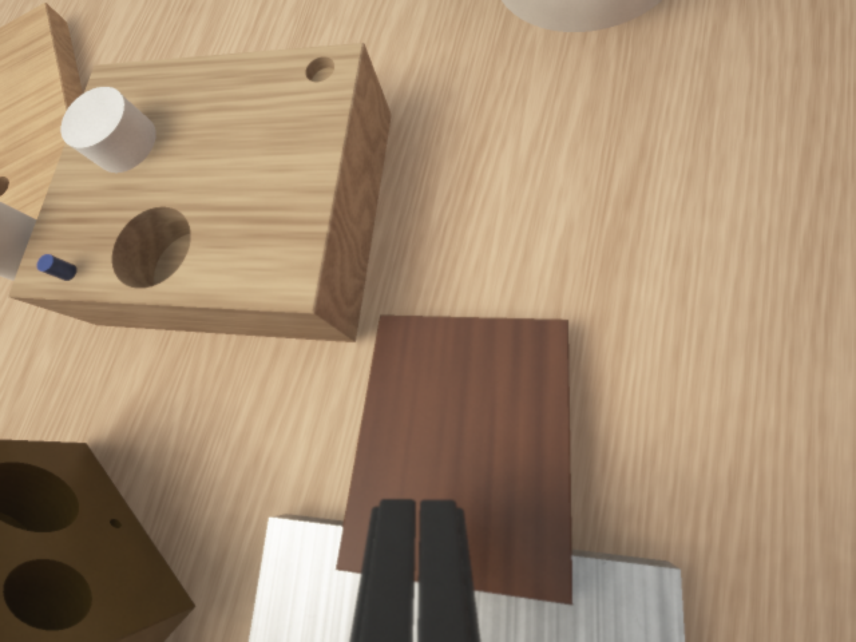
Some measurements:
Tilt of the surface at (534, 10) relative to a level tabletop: 78°
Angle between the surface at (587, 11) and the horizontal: 79°
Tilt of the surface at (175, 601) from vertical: 0°
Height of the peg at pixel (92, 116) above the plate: 0.6in
